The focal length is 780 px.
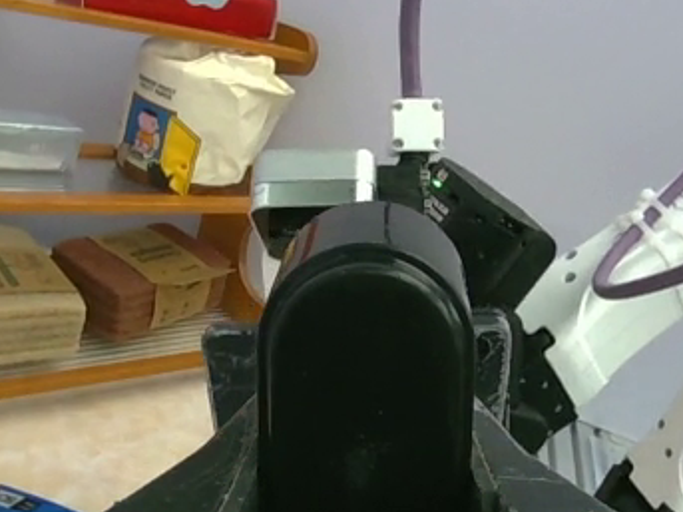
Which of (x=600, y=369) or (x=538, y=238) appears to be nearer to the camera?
(x=538, y=238)

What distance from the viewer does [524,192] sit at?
76.5 centimetres

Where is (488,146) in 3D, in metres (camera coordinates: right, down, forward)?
(0.143, -0.105, 0.760)

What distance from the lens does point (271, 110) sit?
0.71 metres

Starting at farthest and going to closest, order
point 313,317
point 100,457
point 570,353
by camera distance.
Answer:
point 100,457 → point 570,353 → point 313,317

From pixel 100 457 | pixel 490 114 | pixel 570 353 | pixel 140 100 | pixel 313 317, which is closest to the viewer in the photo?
pixel 313 317

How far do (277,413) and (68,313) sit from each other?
1.930ft

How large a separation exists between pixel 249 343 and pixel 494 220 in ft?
0.41

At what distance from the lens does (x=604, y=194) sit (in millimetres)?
746

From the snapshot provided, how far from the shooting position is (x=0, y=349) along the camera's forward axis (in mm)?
617

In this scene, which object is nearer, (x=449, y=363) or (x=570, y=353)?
(x=449, y=363)

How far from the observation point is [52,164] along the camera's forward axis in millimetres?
663

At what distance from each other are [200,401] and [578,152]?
424mm

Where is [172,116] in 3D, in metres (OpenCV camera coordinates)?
(-0.142, -0.116, 0.664)

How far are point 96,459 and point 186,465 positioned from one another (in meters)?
0.54

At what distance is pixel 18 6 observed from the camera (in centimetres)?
55.9

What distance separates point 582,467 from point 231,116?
0.50 meters

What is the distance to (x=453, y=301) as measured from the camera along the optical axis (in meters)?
0.10

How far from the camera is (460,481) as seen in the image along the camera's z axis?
0.10m

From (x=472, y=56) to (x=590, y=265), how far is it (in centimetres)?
38.1

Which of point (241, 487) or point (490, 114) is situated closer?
point (241, 487)

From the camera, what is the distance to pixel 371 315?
9.6 centimetres

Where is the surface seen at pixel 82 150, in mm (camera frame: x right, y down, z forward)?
(-239, -97, 730)
